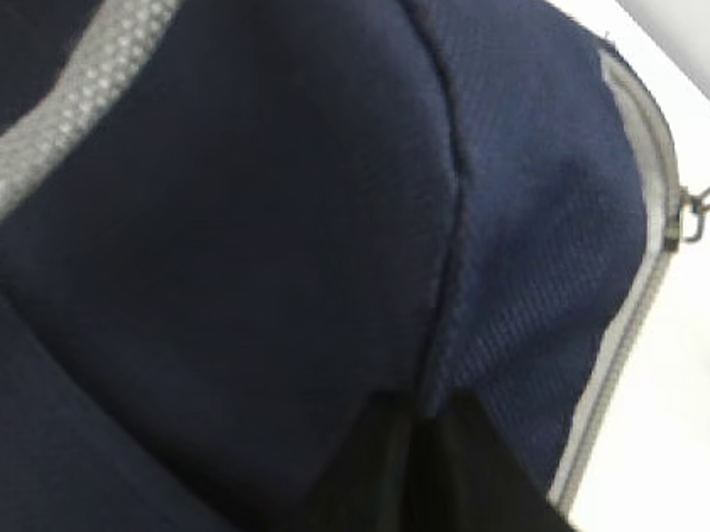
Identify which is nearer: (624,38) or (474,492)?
(474,492)

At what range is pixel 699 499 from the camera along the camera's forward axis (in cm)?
43.0

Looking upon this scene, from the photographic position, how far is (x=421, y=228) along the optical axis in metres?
0.11

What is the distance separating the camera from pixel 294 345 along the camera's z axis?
13.2 cm

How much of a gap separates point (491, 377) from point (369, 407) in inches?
0.76

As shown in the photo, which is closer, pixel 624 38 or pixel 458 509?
pixel 458 509

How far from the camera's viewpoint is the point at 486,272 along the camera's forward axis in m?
0.11

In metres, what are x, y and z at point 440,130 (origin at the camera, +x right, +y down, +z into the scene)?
(0.011, -0.018, 0.108)

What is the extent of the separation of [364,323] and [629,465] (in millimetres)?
343

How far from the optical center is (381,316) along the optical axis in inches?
4.67

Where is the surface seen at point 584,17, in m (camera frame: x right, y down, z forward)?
(0.186, -0.202, 0.664)

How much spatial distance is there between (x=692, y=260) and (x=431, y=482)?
0.50 meters

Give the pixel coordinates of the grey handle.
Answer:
(73,93)

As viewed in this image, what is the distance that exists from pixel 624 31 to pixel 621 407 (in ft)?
1.23

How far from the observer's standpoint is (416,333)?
113 mm

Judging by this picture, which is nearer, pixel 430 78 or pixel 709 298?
pixel 430 78

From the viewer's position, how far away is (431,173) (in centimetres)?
10.8

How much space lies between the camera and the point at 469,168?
10.7 cm
